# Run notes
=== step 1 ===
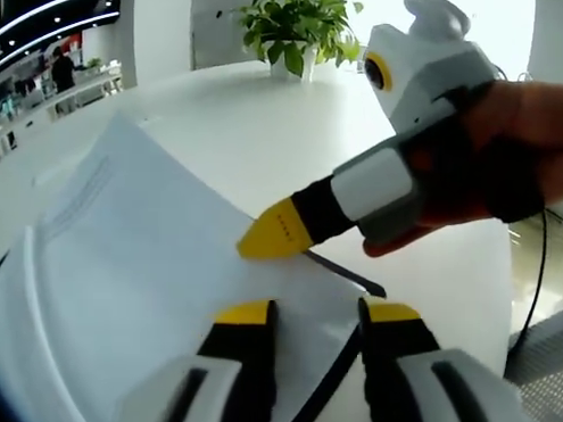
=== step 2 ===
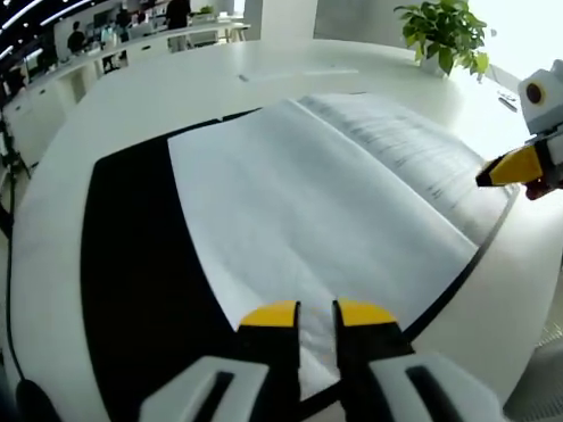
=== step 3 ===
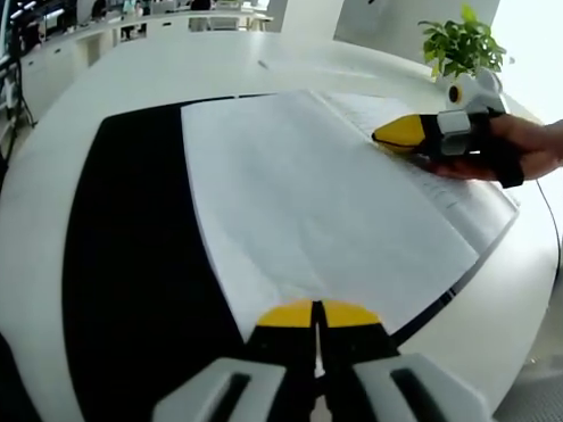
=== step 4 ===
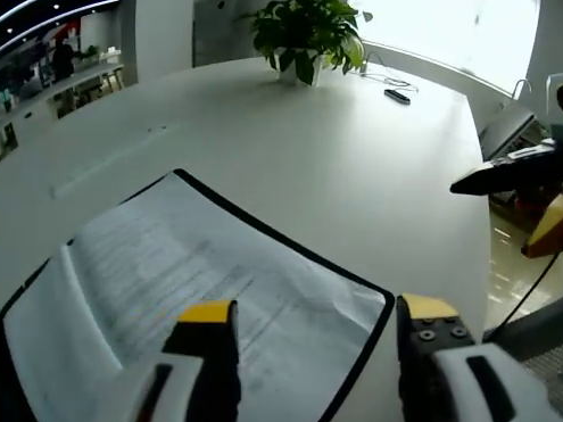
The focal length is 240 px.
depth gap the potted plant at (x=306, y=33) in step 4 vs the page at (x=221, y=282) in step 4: 12.8 in.
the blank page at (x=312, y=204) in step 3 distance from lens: 6.8 in.
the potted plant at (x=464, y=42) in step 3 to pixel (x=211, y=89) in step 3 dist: 33.0 in.
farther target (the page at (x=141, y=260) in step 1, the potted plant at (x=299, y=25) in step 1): The potted plant.
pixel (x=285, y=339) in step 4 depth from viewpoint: 6.2 in.
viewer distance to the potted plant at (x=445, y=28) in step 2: 18.7 in.
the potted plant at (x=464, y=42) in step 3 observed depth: 18.9 in.
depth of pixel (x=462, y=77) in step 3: 7.4 in.
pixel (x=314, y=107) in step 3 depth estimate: 10.8 in.
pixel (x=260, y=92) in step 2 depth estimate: 14.5 in.
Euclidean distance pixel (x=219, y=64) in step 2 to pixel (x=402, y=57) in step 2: 31.7 in.
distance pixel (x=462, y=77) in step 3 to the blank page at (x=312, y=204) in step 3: 9.5 in.
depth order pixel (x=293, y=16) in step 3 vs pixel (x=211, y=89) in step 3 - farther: Pixel (x=293, y=16) in step 3.
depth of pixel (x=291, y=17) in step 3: 80.4 in.
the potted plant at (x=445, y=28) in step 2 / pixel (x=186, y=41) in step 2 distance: 155.0 in.
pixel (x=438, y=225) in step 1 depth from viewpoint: 4.5 in.
